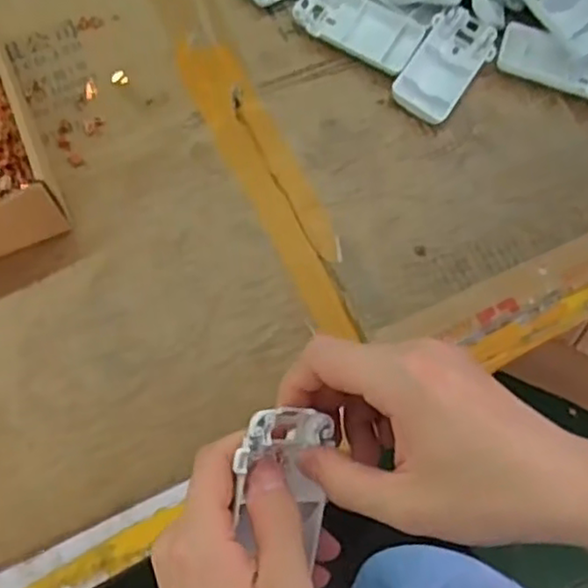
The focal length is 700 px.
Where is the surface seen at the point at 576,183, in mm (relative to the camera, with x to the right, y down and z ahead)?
(202, -79, 504)

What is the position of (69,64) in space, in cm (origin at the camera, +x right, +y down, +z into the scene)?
(-16.7, -17.1, 52.1)

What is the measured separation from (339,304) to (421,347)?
17.7 centimetres

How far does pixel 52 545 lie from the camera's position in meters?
0.43

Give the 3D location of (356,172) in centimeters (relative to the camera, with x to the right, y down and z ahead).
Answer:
(4.5, -8.7, 50.2)

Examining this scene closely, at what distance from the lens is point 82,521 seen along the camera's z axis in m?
0.43

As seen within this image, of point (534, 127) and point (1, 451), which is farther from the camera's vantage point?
point (534, 127)

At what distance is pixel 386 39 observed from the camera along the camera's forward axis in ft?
1.70

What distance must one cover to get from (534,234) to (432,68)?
0.470ft

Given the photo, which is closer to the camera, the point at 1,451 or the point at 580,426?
the point at 1,451

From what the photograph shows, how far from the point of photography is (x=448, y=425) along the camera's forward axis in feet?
0.89

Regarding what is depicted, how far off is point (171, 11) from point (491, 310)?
12.73 inches

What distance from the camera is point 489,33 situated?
0.52 m

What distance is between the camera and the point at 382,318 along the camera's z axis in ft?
1.53

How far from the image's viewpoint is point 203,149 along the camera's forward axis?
0.50 m

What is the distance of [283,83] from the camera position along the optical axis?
0.51 meters

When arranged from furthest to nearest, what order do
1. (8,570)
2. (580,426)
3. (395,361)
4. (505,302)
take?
(580,426) > (505,302) > (8,570) > (395,361)

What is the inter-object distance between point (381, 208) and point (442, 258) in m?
0.06

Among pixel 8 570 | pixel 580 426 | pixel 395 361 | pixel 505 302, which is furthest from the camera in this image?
pixel 580 426

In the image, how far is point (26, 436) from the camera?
0.44 metres

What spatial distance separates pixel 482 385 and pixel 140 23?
393 mm

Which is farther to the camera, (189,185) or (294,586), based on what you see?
(189,185)

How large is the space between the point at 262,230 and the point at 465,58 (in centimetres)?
20.3
